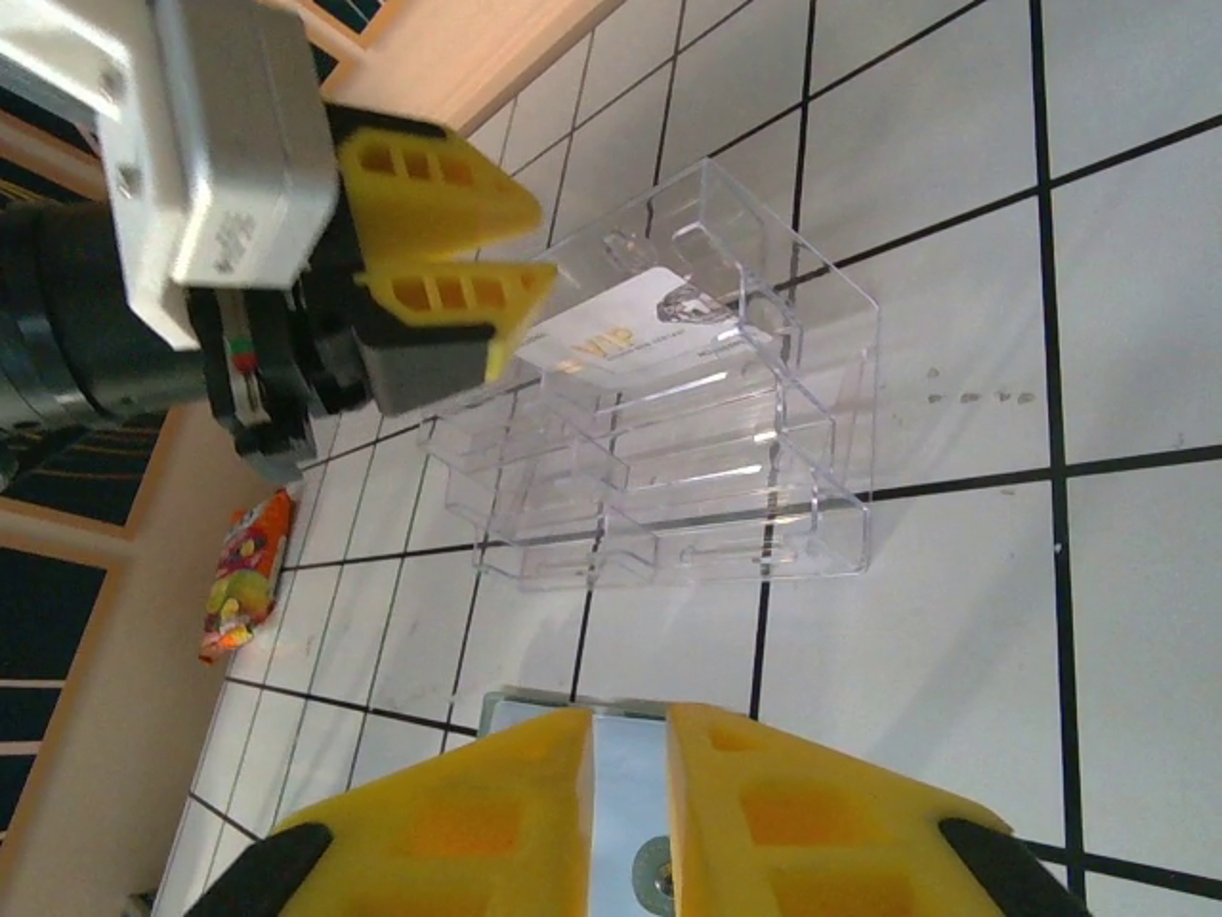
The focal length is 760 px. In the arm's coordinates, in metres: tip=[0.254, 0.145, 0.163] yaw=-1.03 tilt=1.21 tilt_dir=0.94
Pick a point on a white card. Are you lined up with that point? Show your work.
White card: at (621, 335)
Going straight down, the gripper lands at: (1080, 838)
Gap right in the picture ≈ -0.071 m
Gap up in the picture ≈ 0.163 m
Picture right, in the arm's axes = (cos(yaw), sin(yaw)) = (cos(-1.03), sin(-1.03)) = (0.515, -0.857)
Picture up, in the arm's axes = (-sin(yaw), cos(yaw)) = (0.857, 0.515)
Move = gap right · picture right + gap up · picture up = -0.071 · (0.515, -0.857) + 0.163 · (0.857, 0.515) = (0.103, 0.145) m
Goal = tip + move = (0.254, 0.145) + (0.103, 0.145) = (0.357, 0.290) m
Distance to move = √(0.103² + 0.145²) = 0.178 m
Lined up (within 0.02 m)? 0.178 ≥ 0.02, so no
